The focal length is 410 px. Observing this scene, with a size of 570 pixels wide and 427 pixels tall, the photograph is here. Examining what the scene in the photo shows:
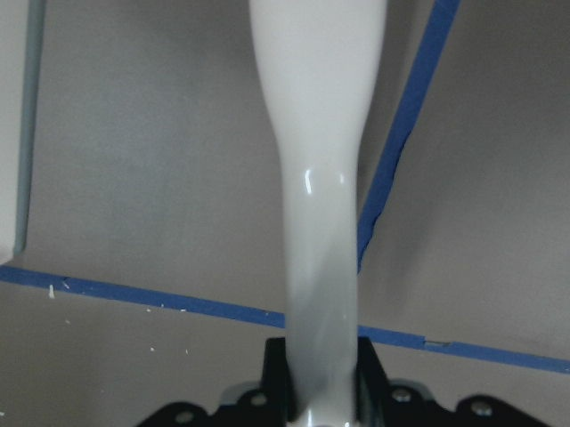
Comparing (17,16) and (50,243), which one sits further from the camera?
(50,243)

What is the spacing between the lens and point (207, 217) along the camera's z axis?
197mm

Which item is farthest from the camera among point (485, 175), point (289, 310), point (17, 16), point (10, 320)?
point (10, 320)

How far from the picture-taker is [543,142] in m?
0.187

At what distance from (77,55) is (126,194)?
61mm

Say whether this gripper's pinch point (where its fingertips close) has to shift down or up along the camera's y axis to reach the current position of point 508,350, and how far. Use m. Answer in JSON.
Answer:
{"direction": "down", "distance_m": 0.020}

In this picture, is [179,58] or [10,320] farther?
[10,320]

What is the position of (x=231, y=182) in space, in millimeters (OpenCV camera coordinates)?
(-25, -15, 190)

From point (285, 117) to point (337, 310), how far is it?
0.062 meters

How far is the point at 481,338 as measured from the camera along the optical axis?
234 millimetres

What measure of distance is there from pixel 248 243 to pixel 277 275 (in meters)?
0.024

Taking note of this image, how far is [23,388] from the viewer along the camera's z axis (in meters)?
0.239

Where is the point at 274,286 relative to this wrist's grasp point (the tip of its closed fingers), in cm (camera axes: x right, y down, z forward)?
(-1.8, -2.1, 5.4)

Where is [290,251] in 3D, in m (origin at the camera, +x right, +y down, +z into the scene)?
(0.001, 0.012, 0.131)

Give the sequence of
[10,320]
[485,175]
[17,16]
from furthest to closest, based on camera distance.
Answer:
[10,320] → [485,175] → [17,16]

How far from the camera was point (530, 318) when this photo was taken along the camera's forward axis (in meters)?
0.229

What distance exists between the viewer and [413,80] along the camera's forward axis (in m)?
0.174

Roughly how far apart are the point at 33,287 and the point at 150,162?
9.5 centimetres

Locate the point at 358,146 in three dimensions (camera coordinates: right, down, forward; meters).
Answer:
(0.023, -0.021, 0.129)

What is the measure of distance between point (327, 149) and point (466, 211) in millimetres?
108

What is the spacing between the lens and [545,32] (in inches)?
6.59

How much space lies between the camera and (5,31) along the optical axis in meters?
0.161

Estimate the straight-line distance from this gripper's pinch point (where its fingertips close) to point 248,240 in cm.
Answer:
6.9

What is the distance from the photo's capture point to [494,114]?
18.1 cm

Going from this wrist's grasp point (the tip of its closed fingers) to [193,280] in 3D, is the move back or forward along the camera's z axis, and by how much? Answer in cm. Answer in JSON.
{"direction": "forward", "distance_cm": 5.2}

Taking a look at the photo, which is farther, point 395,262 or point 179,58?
point 395,262

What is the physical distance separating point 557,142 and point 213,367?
0.210m
